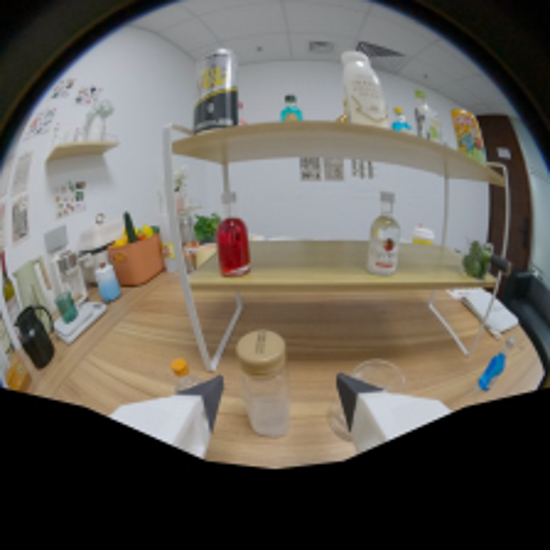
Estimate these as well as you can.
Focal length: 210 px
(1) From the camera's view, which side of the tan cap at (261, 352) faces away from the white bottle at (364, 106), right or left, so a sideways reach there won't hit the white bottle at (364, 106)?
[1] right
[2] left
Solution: 2
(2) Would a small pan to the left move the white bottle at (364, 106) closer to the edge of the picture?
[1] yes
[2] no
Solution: 1
